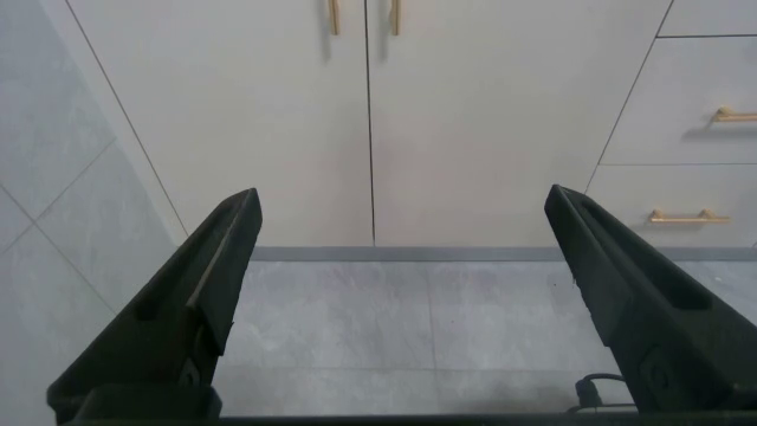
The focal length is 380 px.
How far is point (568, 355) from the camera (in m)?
0.831
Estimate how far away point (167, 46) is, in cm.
55.7
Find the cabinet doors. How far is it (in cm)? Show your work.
Location: (473, 118)
Endpoints: (373, 123), (613, 123)
Span in the image = 613 − 373 = 240 px
Actual span ≈ 41.9 cm
Depth = focal length × actual span ÷ span in the image = 380 × 41.9 ÷ 240 = 66.3 cm
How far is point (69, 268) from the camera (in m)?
0.555
